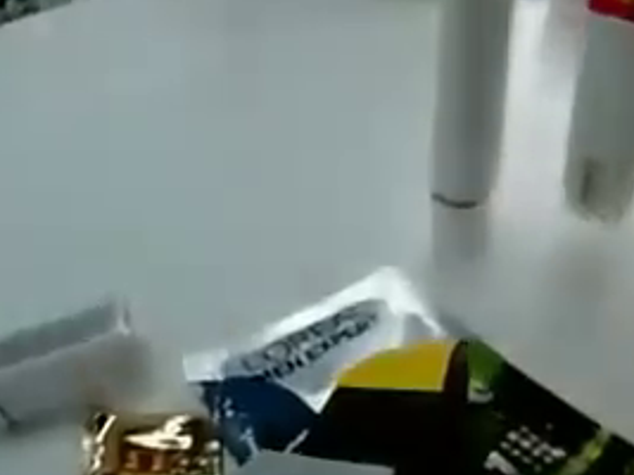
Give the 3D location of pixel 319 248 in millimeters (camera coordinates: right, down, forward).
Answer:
(1, 6, 277)

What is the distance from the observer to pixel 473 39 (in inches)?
7.46

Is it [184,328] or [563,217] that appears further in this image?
[563,217]

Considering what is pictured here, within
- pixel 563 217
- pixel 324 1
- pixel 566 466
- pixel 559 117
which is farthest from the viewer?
pixel 324 1

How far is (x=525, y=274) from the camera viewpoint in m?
0.243

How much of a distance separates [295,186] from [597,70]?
198 mm

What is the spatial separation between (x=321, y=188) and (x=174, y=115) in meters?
0.179

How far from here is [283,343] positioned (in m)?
0.224

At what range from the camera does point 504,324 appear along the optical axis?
21.9cm

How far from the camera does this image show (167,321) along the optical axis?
0.790 feet

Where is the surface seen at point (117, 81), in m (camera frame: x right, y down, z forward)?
(-0.228, -0.143, 0.500)

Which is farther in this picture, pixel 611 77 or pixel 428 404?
pixel 611 77

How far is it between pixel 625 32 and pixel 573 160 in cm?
7.4

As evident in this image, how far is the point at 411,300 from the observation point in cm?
23.5

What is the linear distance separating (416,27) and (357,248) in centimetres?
45.7

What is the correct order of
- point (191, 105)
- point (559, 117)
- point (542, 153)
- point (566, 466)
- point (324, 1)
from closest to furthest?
point (566, 466) → point (542, 153) → point (559, 117) → point (191, 105) → point (324, 1)

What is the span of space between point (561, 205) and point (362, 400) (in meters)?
0.239

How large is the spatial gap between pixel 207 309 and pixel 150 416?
2.57 inches

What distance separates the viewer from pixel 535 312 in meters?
0.221

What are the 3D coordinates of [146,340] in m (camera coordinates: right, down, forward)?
(-0.086, 0.051, 0.232)

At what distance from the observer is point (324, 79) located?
47.4cm

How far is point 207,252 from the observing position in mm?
280

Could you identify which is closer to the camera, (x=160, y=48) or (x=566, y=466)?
(x=566, y=466)
